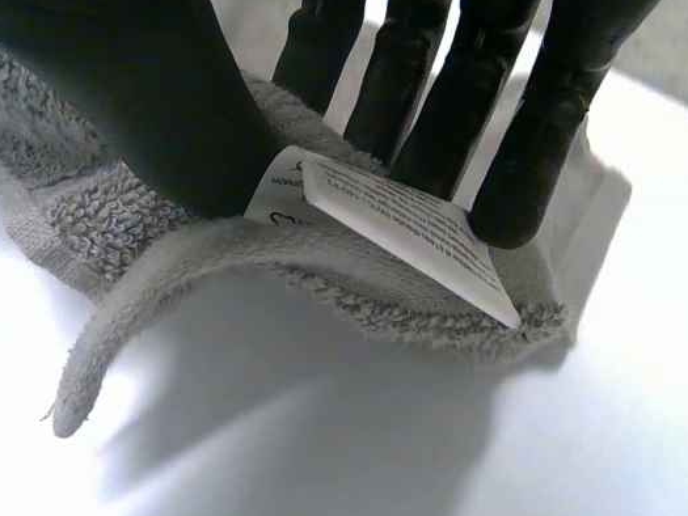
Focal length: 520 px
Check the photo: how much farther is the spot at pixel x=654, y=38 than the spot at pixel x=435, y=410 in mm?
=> 258
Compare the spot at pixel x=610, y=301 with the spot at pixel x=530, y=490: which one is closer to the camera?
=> spot at pixel x=530, y=490
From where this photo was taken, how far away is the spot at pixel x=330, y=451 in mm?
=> 247
